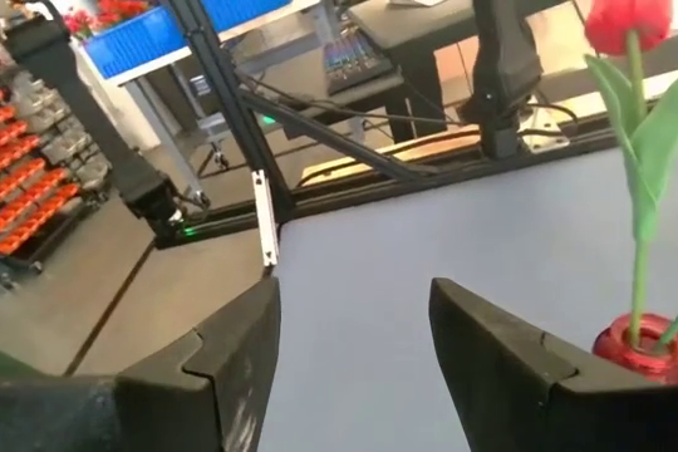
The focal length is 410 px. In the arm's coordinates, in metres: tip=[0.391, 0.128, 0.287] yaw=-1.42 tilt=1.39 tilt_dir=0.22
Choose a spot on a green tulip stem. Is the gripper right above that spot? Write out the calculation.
Green tulip stem: pixel (633, 37)
Spot straight below the gripper: below the picture
Offset right in the picture ≈ 0.138 m
Offset up in the picture ≈ 0.114 m
Picture right, in the arm's axes = (cos(yaw), sin(yaw)) = (cos(-1.42), sin(-1.42)) = (0.150, -0.989)
Picture up, in the arm's axes = (-sin(yaw), cos(yaw)) = (0.989, 0.150)
Move = offset right · picture right + offset up · picture up = 0.138 · (0.150, -0.989) + 0.114 · (0.989, 0.150) = (0.133, -0.119) m
New position = tip + move = (0.391, 0.128) + (0.133, -0.119) = (0.524, 0.009) m
Distance to move = √(0.133² + (-0.119)²) = 0.178 m
Lined up (within 0.02 m)? 0.178 ≥ 0.02, so no
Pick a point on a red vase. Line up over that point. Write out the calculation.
Red vase: pixel (672, 365)
Spot straight below the gripper: below the picture
Offset right in the picture ≈ 0.128 m
Offset up in the picture ≈ 0.063 m
Picture right, in the arm's axes = (cos(yaw), sin(yaw)) = (cos(-1.42), sin(-1.42)) = (0.150, -0.989)
Picture up, in the arm's axes = (-sin(yaw), cos(yaw)) = (0.989, 0.150)
Move = offset right · picture right + offset up · picture up = 0.128 · (0.150, -0.989) + 0.063 · (0.989, 0.150) = (0.082, -0.117) m
New position = tip + move = (0.391, 0.128) + (0.082, -0.117) = (0.473, 0.011) m
Distance to move = √(0.082² + (-0.117)²) = 0.143 m
Lined up before the move (within 0.02 m)? 0.143 ≥ 0.02, so no
